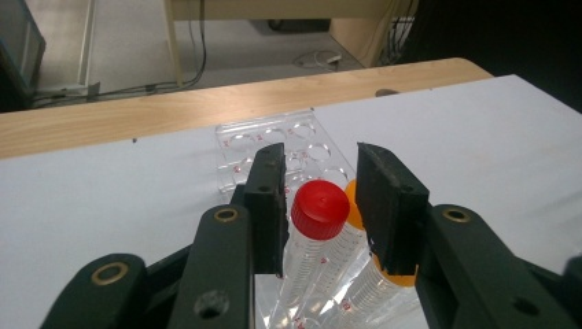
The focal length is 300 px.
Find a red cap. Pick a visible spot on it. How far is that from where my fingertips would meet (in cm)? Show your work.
Where the fingertips would meet: at (317, 169), depth ~ 11.2 cm
Red cap: at (320, 210), depth ~ 9.4 cm
Ahead = object depth - fingertip depth = 9.4 - 11.2 = -1.8 cm
Right of the fingertips ~ 0.0 cm
Down from the fingertips ~ 1.3 cm
Distance = sqrt(ahead**2 + right**2 + down**2) = sqrt((-1.8)**2 + 0.0**2 + 1.3**2) = 2.2 cm
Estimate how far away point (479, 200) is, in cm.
29.7
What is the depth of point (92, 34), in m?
1.805
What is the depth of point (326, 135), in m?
0.224
